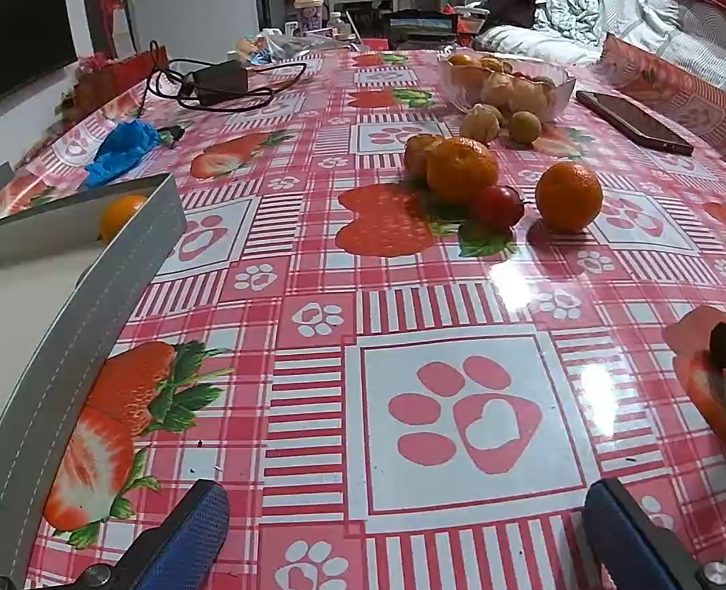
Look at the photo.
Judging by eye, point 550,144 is 29 centimeters from the camera.
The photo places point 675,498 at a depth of 9 centimeters.
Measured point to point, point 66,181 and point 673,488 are 52 centimeters apart.
